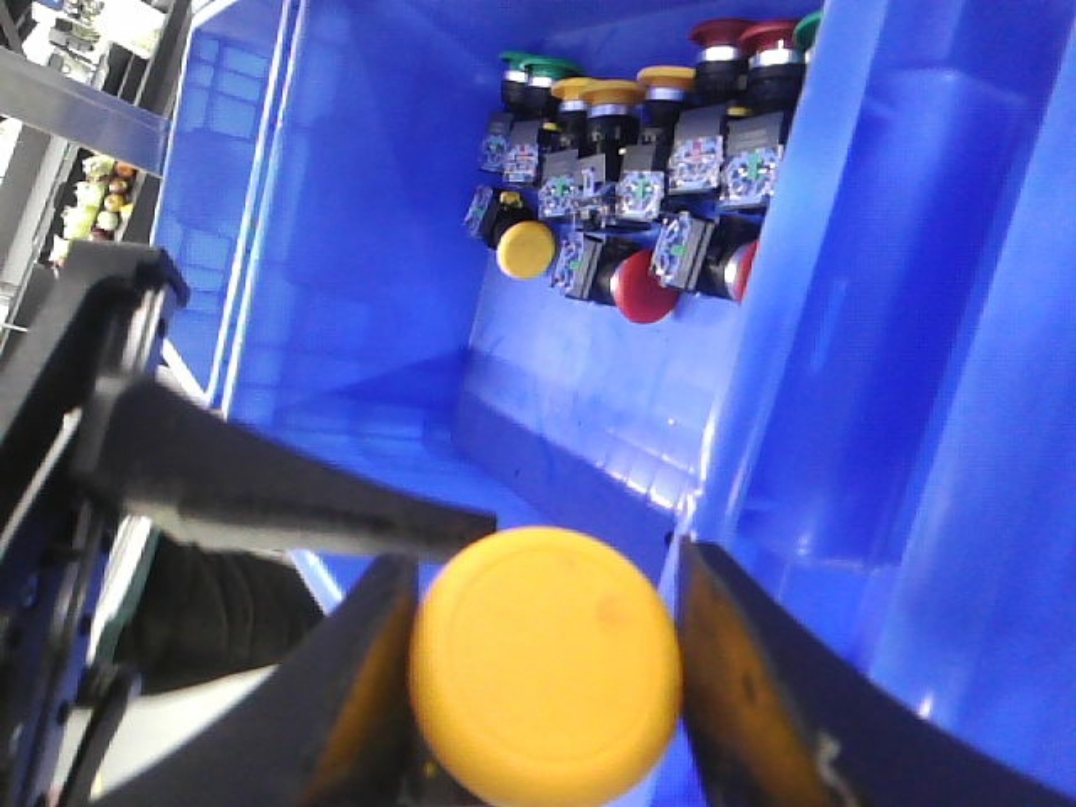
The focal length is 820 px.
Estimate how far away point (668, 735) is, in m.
0.107
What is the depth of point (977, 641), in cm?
13.3
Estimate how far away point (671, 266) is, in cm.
37.1
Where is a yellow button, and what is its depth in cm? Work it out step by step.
Location: (547, 659)
Edge pixels: (411, 666), (678, 666)
Span in pixels = 678 - 411 = 267 px
Real span ≈ 3.5 cm
Depth = focal length · real span / span in pixels = 820 · 3.5 / 267 = 10.7 cm
